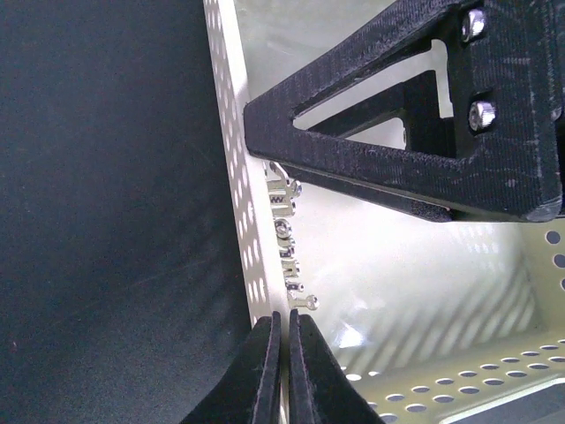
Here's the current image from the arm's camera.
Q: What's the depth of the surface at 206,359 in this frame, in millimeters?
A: 164 millimeters from the camera.
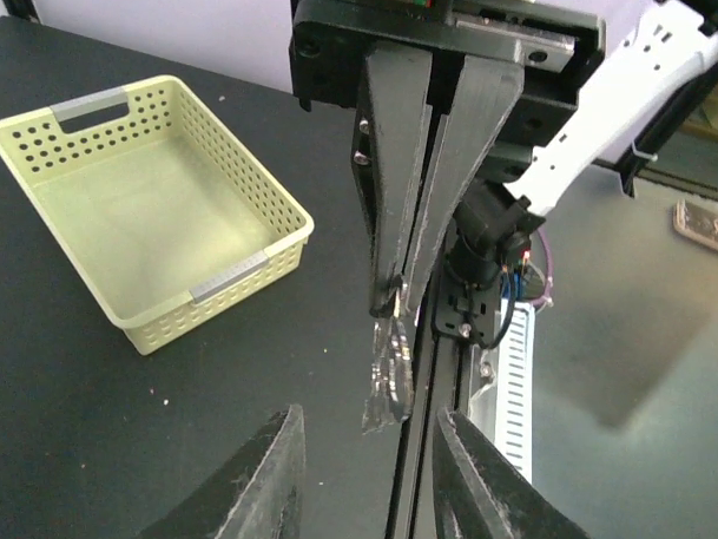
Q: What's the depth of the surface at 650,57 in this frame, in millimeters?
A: 372 millimeters from the camera.
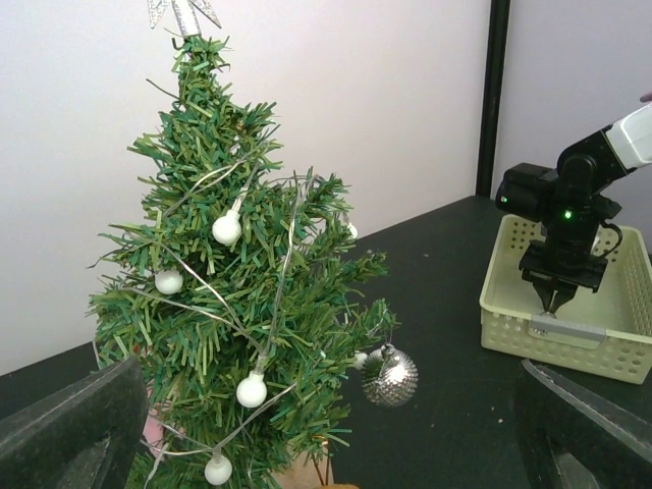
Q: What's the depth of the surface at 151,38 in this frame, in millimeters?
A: 567 millimeters from the camera.
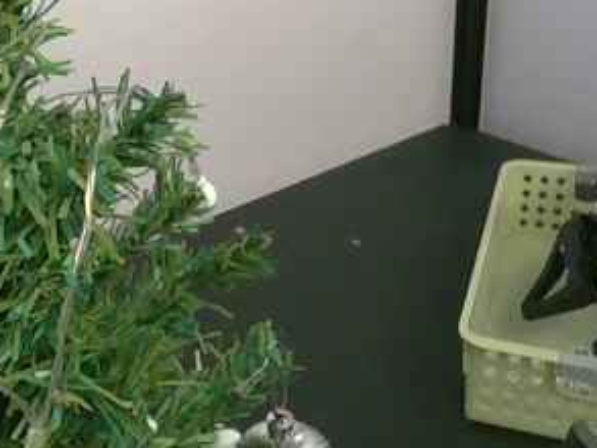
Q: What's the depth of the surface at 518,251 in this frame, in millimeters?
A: 801 millimeters from the camera.
